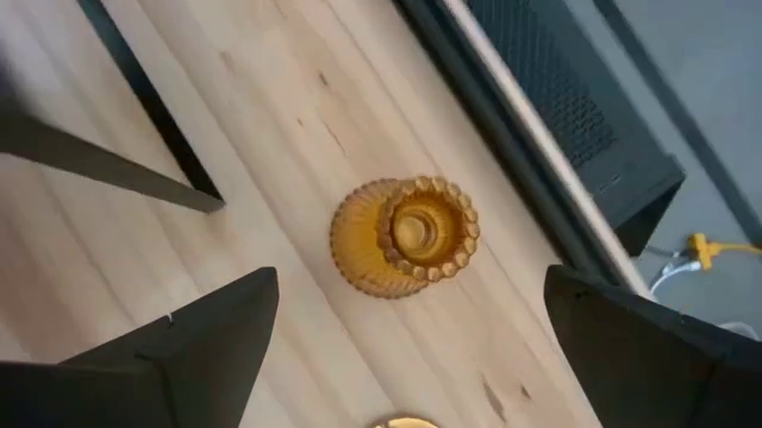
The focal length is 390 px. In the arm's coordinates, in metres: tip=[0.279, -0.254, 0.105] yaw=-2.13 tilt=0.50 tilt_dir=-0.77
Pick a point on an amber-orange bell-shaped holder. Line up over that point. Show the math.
Amber-orange bell-shaped holder: pixel (403, 226)
Going straight down, the gripper lands at: (397, 278)
Offset right in the image ≈ 0.003 m
Offset up in the image ≈ 0.020 m
Image right, in the arm's axes = (cos(yaw), sin(yaw)) = (cos(-2.13), sin(-2.13)) = (-0.531, -0.848)
Image up, in the arm's axes = (-sin(yaw), cos(yaw)) = (0.848, -0.531)
Move = offset right × image right + offset up × image up = 0.003 × (-0.531, -0.848) + 0.020 × (0.848, -0.531) = (0.015, -0.013) m
Goal = tip + move = (0.279, -0.254) + (0.015, -0.013) = (0.294, -0.267) m
Distance to move = √(0.015² + (-0.013)²) = 0.01985 m
Lined up before moving (within 0.02 m)? 0.01985 < 0.02, so yes
